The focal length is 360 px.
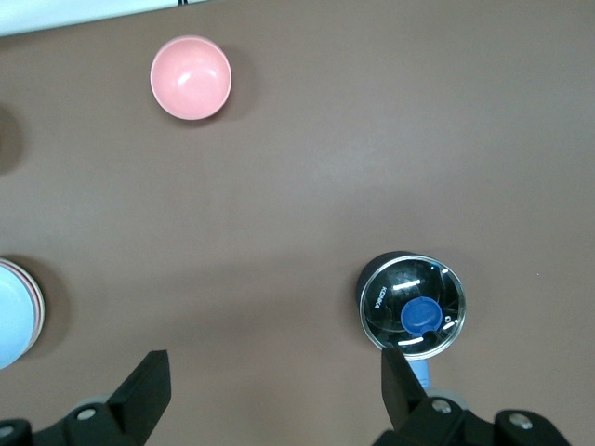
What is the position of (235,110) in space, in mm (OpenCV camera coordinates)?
(-116, -206, 647)

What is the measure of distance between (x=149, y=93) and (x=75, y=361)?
52.1 centimetres

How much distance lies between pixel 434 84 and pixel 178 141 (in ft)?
1.554

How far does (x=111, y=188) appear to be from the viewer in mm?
657

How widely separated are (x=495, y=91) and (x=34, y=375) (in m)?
1.004

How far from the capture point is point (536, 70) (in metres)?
0.636

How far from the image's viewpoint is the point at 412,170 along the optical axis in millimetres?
649

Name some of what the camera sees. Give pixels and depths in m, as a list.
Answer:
- pot [413, 307]: 0.598 m

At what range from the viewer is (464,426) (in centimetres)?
9.8

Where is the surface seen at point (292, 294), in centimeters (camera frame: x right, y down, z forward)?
(-1.4, 12.8, 66.4)

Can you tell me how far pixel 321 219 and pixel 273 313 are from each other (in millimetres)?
194

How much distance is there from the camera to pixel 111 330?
67.1cm

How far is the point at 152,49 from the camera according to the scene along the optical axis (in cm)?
64.4

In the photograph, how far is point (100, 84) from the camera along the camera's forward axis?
0.647 meters

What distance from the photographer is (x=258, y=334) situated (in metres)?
0.668
